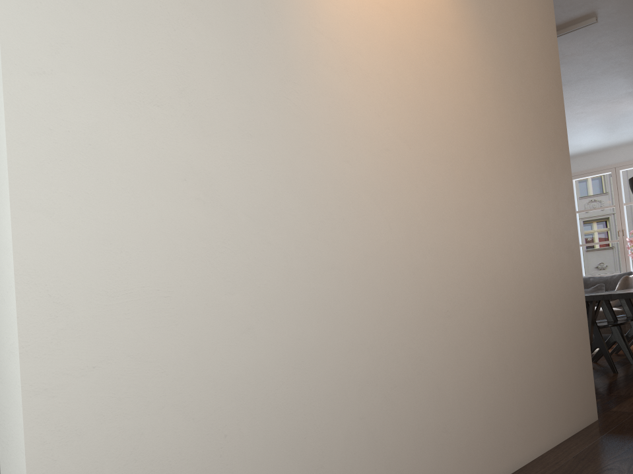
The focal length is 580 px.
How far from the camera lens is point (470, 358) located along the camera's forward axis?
7.56ft

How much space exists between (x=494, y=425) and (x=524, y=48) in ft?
6.42

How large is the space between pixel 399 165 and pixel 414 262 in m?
0.35

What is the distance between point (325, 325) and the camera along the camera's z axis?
1.71m

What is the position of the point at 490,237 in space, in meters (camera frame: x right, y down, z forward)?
(0.76, 0.00, 2.57)

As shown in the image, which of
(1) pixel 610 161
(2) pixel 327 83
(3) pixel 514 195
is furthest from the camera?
(1) pixel 610 161

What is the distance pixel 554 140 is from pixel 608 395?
188 centimetres

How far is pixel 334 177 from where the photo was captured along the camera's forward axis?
1.84 m

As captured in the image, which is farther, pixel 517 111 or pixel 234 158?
pixel 517 111

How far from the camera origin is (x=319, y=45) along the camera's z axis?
1.87m

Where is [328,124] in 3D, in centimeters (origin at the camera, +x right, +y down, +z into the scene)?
(4, -35, 185)

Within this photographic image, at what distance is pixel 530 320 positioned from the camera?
9.07 feet

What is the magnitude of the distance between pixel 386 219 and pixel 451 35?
101cm

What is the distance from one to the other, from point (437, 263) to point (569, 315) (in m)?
1.35

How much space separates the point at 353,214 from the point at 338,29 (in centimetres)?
61

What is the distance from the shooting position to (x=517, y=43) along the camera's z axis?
3.07 metres

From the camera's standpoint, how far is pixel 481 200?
2.55m

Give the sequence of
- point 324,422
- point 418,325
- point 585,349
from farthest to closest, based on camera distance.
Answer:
point 585,349 → point 418,325 → point 324,422

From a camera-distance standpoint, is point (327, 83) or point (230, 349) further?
point (327, 83)

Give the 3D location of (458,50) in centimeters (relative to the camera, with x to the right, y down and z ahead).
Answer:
(61, -80, 257)

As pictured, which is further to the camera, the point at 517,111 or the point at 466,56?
the point at 517,111

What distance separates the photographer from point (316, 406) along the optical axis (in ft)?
5.36

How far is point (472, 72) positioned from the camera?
8.67ft
